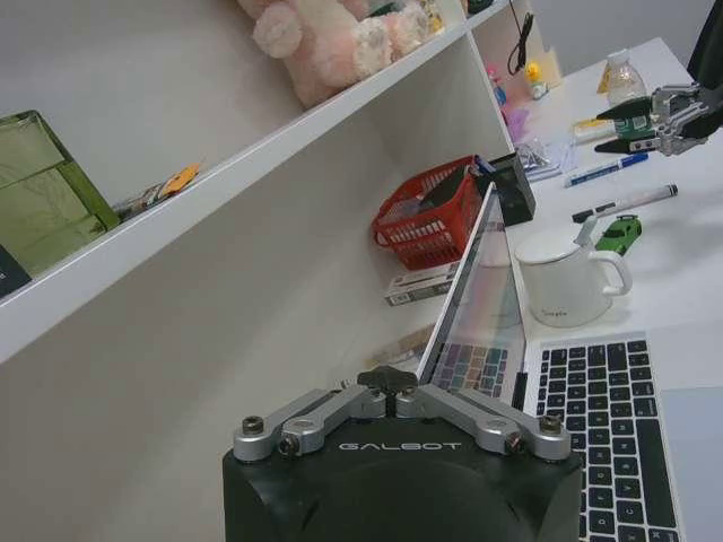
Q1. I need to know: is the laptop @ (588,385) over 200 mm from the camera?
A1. yep

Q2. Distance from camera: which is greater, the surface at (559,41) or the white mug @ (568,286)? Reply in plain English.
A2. That would be the surface at (559,41).

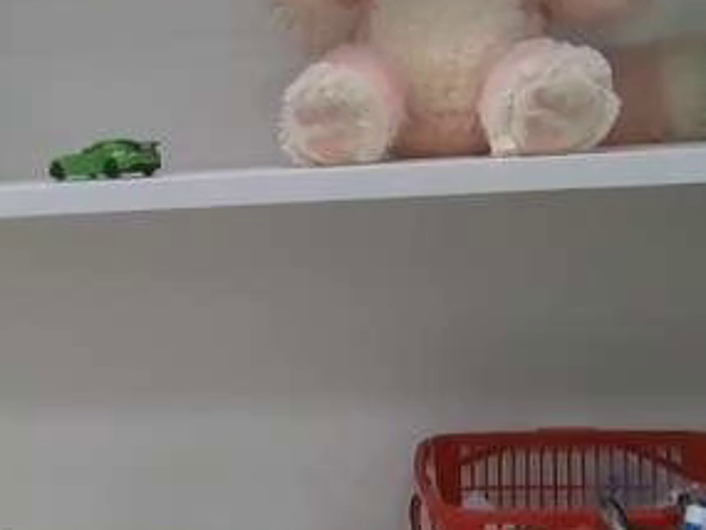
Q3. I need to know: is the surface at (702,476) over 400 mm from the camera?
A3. yep

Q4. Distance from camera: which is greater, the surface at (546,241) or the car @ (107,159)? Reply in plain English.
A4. That would be the surface at (546,241).

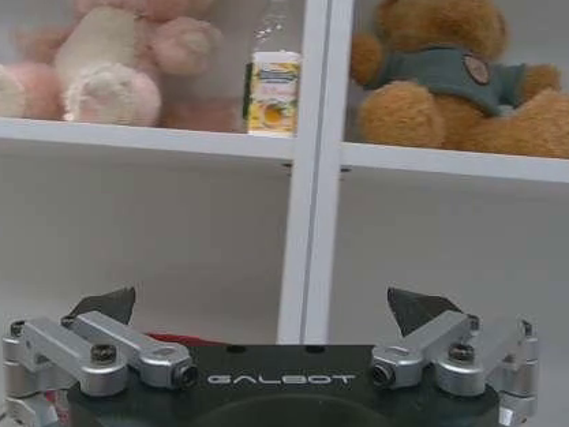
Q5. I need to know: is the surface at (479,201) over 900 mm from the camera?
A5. nope

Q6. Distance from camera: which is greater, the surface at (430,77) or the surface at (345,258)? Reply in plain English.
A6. That would be the surface at (345,258).

